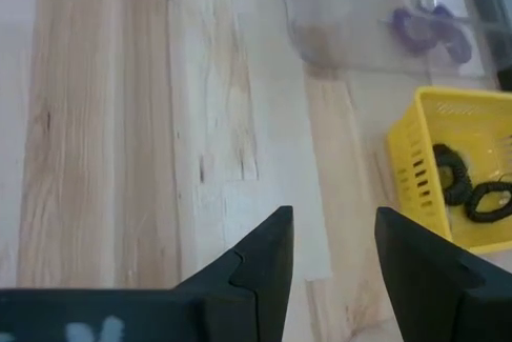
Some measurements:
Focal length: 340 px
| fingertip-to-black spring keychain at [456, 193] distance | 19.6 centimeters. |
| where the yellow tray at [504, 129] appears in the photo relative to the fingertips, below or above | Above. |
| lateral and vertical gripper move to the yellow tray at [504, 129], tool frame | 17.3 centimeters right, then 2.8 centimeters down. |
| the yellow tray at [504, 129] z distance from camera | 31.2 centimeters. |
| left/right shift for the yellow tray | 17.3 centimeters right. |
